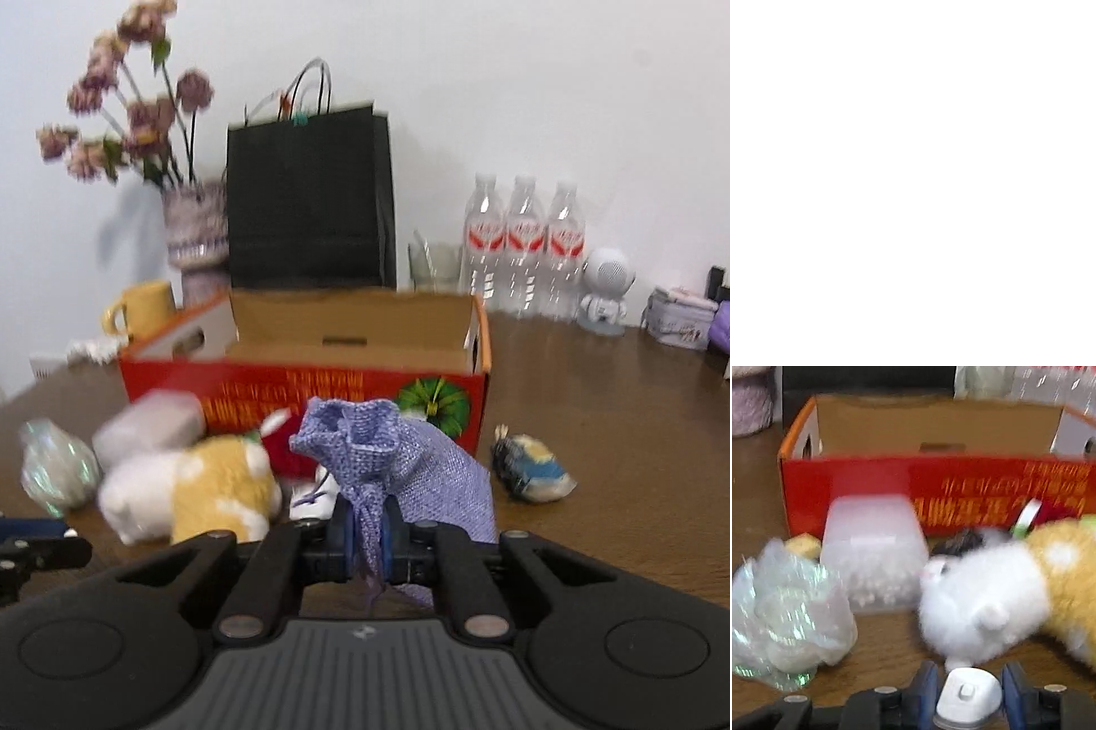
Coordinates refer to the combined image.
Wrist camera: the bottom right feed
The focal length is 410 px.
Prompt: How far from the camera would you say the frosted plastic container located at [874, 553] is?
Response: 24.0cm

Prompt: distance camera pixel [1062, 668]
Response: 21.6cm

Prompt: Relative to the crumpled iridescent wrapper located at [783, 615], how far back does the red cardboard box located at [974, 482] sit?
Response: 12.6cm

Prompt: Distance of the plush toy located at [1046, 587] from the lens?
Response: 21.1cm

